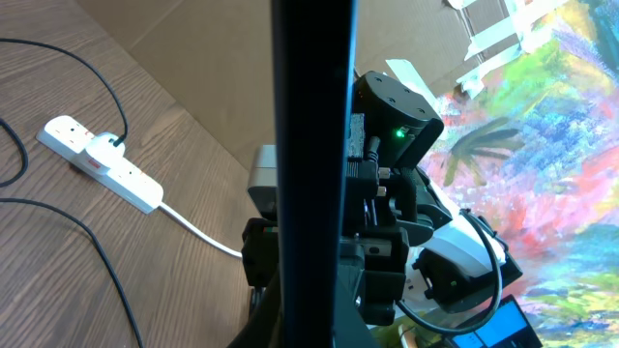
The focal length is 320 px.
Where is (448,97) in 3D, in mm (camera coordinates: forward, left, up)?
(924, -407, 229)

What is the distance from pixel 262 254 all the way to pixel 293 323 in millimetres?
132

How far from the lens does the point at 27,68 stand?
51.9 cm

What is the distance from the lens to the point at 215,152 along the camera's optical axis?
0.89 meters

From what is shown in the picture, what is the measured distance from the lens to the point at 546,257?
4.428 ft

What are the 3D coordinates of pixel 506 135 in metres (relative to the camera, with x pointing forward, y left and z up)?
(1.010, -0.634, 0.125)

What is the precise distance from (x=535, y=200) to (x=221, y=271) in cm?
115.9

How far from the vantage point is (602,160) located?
107.2cm

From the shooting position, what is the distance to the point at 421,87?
2.938 ft

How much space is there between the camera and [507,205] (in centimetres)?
117.4

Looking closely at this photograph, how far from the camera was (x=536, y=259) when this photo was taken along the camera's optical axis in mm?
1353

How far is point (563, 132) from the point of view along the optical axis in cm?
101.1

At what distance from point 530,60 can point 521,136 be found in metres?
0.25

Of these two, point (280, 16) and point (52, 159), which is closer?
point (280, 16)

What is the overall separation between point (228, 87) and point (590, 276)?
1.77 metres

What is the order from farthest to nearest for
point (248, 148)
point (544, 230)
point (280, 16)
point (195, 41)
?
point (544, 230) > point (248, 148) > point (195, 41) > point (280, 16)

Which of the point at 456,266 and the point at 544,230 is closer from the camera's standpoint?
the point at 456,266

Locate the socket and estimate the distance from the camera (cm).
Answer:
(140, 188), 54.9 cm
